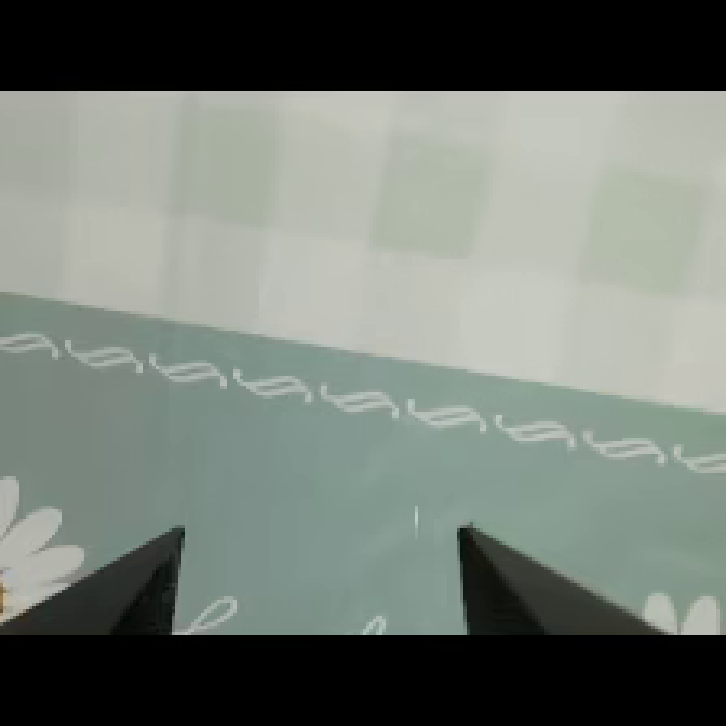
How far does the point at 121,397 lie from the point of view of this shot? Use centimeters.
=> 32.4 centimeters.
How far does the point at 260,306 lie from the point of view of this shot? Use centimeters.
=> 31.2 centimeters.
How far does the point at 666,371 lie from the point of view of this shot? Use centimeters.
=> 30.4 centimeters.
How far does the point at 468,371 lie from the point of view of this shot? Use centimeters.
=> 31.1 centimeters.
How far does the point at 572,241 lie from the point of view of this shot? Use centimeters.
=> 29.6 centimeters.
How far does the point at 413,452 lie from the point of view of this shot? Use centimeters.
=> 32.0 centimeters.
